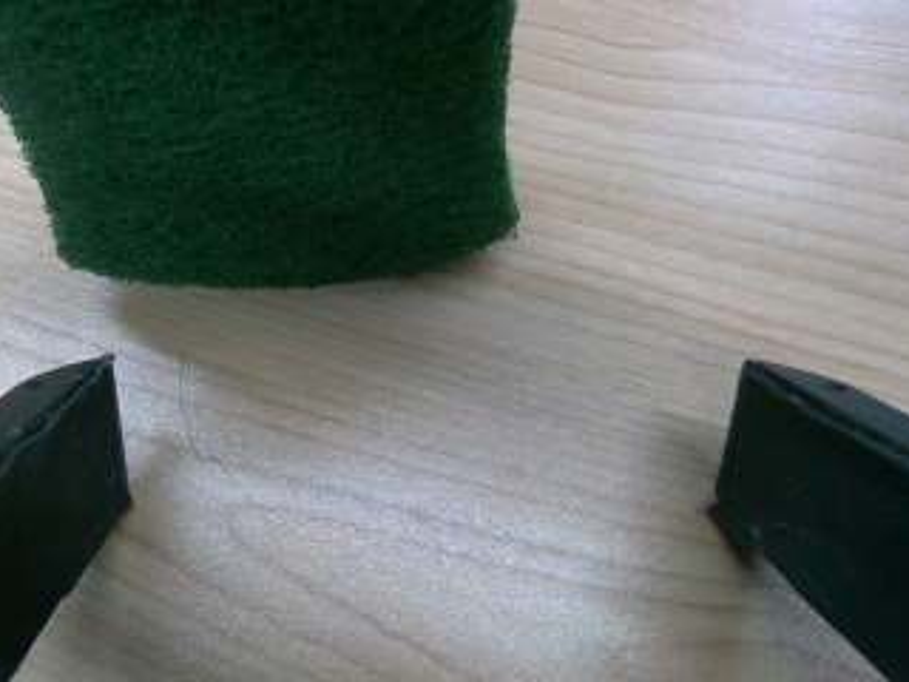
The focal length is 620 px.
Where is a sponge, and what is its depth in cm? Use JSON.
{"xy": [259, 134], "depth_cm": 6.8}
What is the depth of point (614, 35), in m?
0.143
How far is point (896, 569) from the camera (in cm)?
6.1
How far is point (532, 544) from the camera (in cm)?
9.3
